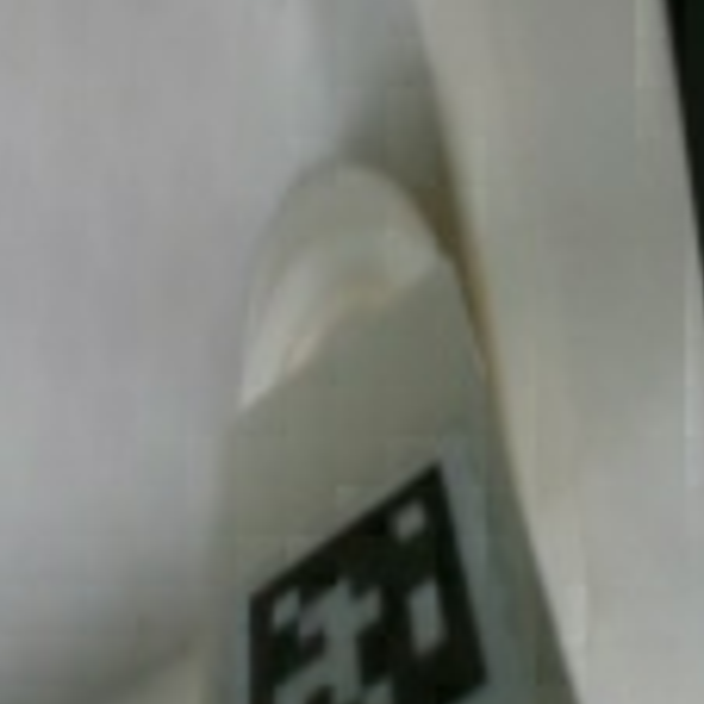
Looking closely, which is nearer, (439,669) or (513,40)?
(439,669)

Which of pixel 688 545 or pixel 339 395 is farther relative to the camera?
pixel 688 545

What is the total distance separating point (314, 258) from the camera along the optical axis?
4.96 inches

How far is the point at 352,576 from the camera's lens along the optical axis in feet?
0.289

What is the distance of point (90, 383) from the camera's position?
0.152 meters

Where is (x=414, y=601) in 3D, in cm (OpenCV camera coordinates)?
(0.5, 1.2, 8.3)

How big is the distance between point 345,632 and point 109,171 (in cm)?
7.8

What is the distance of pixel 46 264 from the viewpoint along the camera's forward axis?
149 millimetres

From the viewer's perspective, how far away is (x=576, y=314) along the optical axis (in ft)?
0.423

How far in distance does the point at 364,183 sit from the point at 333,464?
0.157ft

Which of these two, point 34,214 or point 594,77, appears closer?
point 594,77

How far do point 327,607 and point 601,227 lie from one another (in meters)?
0.057

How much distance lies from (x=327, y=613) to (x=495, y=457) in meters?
0.017

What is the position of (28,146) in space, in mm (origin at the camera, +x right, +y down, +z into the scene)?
(-48, -17, 146)

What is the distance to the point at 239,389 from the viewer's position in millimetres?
154

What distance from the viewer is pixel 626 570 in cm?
13.5

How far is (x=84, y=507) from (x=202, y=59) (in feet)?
0.145

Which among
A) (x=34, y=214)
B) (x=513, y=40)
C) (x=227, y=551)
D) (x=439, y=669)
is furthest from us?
(x=34, y=214)

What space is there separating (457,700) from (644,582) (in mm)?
69

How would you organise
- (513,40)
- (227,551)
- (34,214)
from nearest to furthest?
(227,551) < (513,40) < (34,214)

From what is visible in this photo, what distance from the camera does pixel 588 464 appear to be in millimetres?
132

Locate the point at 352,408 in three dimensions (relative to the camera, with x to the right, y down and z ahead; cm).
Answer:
(0.0, 0.3, 10.3)

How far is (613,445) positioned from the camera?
132 millimetres
